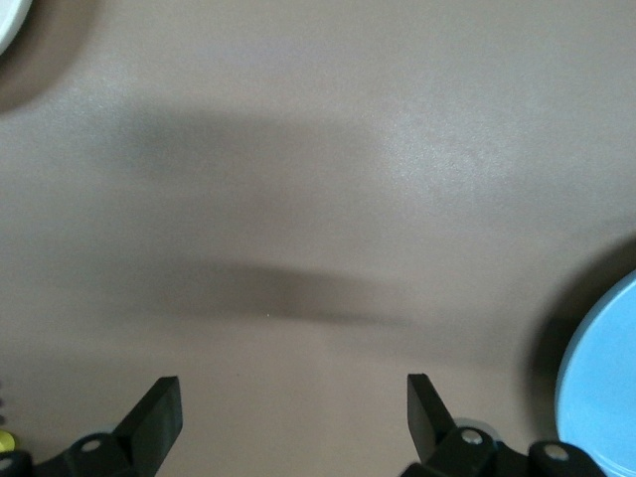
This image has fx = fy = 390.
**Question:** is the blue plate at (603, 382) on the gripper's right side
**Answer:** Yes.

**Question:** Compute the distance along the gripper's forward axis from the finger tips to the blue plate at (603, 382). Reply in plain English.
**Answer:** 0.069 metres or so.

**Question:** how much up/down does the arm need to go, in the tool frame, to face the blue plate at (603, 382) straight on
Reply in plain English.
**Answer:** 0.037 metres down relative to the gripper axis.

